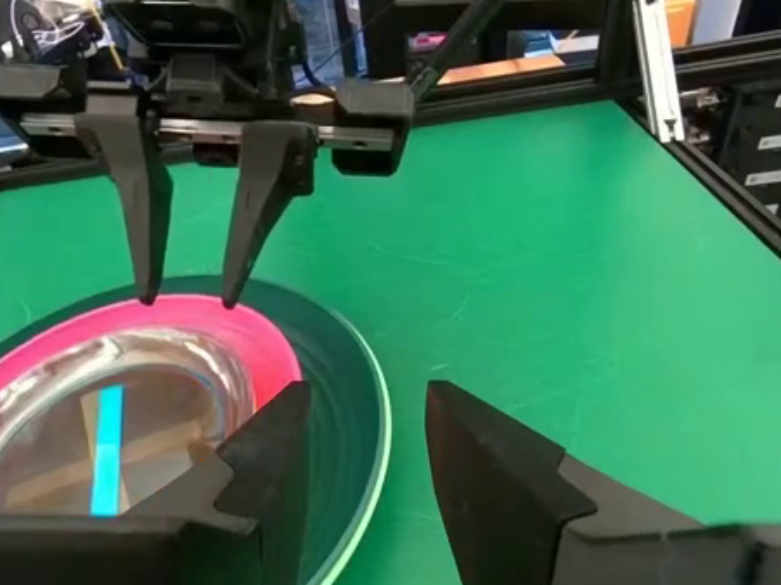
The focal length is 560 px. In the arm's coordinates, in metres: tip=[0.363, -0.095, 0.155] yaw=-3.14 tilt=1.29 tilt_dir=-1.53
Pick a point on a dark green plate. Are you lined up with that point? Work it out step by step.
Dark green plate: at (345, 419)
Going straight down, the gripper lands: below the image
Error right in the image ≈ -0.014 m
Error up in the image ≈ 0.107 m
Image right, in the arm's axes = (cos(yaw), sin(yaw)) = (cos(-3.14), sin(-3.14)) = (-1.000, -0.002)
Image up, in the arm's axes = (-sin(yaw), cos(yaw)) = (0.002, -1.000)
Move = error right × image right + error up × image up = -0.014 × (-1.000, -0.002) + 0.107 × (0.002, -1.000) = (0.014, -0.107) m
Target = tip + move = (0.363, -0.095) + (0.014, -0.107) = (0.377, -0.202) m
Distance to move = √(0.014² + (-0.107)²) = 0.108 m
Lined up (within 0.02 m)? 0.108 ≥ 0.02, so no
